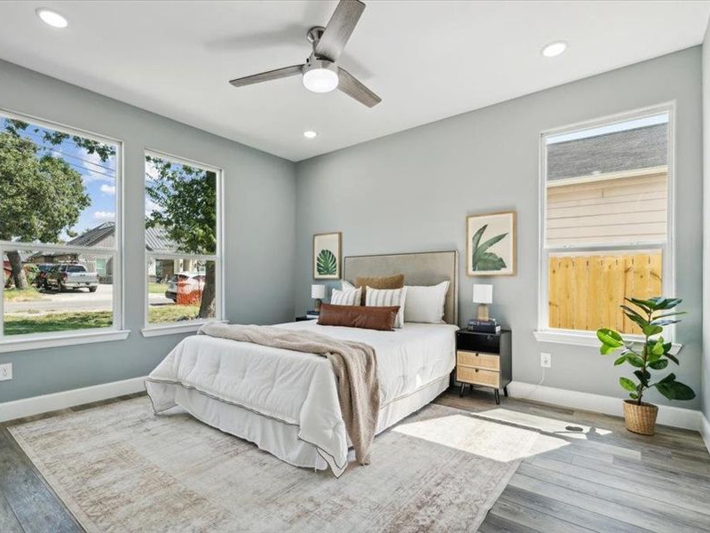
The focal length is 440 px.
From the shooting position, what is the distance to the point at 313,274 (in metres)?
6.18

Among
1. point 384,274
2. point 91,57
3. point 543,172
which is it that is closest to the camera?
point 91,57

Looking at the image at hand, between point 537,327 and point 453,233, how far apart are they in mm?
1308

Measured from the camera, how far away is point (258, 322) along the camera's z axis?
579 cm

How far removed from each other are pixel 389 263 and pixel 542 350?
193cm

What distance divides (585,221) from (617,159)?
594 millimetres

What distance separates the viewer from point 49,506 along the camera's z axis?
243cm

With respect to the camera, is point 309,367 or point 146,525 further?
point 309,367

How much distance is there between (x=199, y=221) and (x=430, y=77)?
10.0 feet

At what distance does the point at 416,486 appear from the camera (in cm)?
266

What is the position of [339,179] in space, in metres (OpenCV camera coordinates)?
(-0.21, -1.17, 5.92)

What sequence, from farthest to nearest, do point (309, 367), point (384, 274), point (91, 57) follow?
point (384, 274)
point (91, 57)
point (309, 367)

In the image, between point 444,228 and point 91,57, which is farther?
point 444,228

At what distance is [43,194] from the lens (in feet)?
12.7

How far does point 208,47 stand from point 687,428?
15.8 ft

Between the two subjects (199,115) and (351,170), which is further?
(351,170)

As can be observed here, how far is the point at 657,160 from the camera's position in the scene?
3765 mm

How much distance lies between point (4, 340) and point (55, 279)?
25.0 inches

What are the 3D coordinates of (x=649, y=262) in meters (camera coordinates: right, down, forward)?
(2.49, -0.03, 3.76)

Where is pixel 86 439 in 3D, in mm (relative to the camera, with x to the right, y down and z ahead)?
(-2005, 1288, 3235)

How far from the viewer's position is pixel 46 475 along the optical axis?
2.72 meters

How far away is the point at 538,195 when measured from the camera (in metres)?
4.28

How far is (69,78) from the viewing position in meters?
3.92
